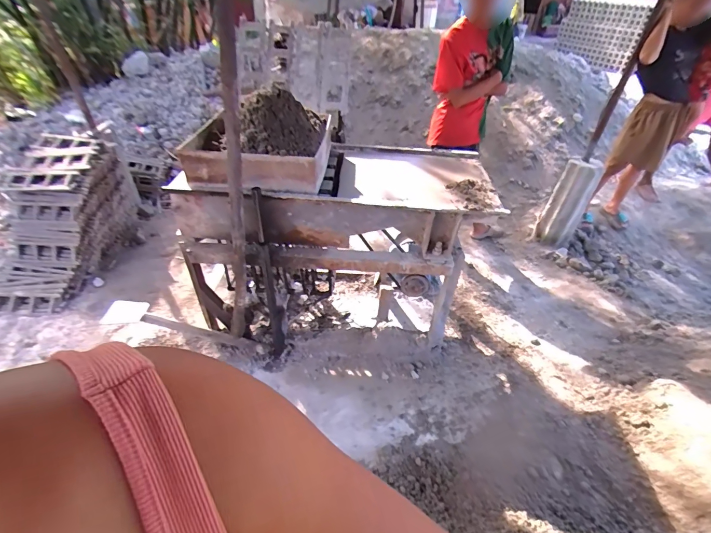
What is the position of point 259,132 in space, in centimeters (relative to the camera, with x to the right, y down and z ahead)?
(-33.5, -46.9, 125.1)

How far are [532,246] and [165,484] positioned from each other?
271.7 cm

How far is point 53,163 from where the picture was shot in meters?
2.082

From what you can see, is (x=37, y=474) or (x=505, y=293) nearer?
(x=37, y=474)

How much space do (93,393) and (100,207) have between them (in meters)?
2.502

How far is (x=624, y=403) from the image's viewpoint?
1.552 metres

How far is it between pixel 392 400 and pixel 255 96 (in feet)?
4.377

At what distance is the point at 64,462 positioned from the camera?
14.3cm

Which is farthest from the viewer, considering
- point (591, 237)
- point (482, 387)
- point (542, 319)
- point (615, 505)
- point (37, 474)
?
point (591, 237)

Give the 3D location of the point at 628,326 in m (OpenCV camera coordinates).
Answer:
(1.467, 0.325, 1.921)

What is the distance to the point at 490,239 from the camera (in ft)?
8.484

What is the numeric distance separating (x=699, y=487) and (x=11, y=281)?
334.4 cm

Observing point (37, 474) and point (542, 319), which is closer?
point (37, 474)

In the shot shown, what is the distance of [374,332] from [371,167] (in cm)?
76.4

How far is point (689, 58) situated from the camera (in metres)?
1.870

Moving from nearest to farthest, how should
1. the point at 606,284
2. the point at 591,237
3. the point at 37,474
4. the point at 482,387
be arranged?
the point at 37,474
the point at 482,387
the point at 606,284
the point at 591,237

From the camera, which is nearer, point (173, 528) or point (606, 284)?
point (173, 528)

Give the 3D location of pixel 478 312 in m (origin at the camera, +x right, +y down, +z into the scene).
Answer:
(0.697, 0.261, 2.032)

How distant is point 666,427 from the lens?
4.661 feet

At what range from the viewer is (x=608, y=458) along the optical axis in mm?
1405

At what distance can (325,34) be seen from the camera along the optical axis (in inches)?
65.56

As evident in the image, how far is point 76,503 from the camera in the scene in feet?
0.461

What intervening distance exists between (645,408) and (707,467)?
272 mm
